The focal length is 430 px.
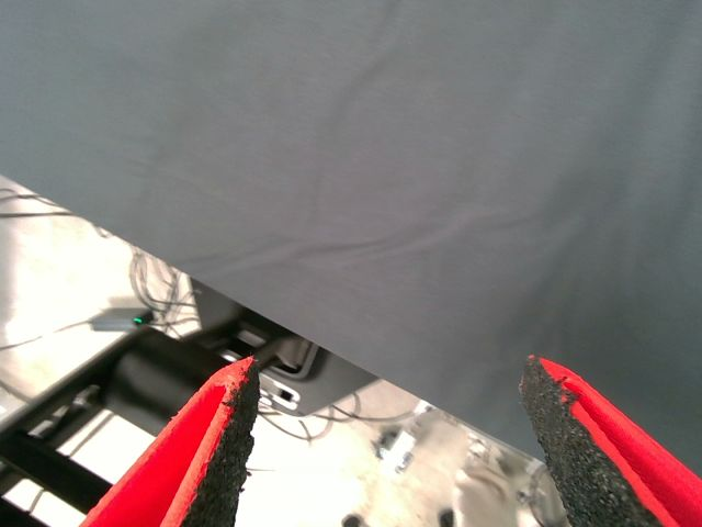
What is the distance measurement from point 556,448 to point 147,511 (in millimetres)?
74

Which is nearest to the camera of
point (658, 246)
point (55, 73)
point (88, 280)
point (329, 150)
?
point (658, 246)

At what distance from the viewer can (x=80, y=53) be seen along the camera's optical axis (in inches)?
10.59

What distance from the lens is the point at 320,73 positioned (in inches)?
9.08

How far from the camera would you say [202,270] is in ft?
0.964

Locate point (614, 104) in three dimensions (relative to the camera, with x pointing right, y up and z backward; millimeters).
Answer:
(120, 77, -193)

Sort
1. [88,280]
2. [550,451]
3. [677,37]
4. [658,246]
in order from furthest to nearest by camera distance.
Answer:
[88,280]
[658,246]
[677,37]
[550,451]

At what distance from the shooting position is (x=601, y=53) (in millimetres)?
189

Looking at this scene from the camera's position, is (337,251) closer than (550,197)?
No

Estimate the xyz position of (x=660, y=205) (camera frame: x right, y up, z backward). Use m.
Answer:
(0.145, 0.031, -0.198)

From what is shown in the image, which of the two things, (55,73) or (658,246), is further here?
(55,73)

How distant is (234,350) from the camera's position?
2.758 ft

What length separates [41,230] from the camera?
5.464 ft

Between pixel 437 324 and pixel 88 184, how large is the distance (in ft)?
0.861

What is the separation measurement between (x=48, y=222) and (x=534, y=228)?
75.95 inches

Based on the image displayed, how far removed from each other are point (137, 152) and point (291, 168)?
0.112m

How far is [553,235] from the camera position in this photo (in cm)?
21.7

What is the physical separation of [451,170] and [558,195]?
55mm

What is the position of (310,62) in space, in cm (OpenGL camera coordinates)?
(-2.3, 11.4, -23.0)

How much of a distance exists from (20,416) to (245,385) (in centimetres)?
52.0

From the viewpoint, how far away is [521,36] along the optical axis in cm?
19.8

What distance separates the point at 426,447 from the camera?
4.588 feet

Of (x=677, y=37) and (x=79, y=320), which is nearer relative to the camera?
(x=677, y=37)
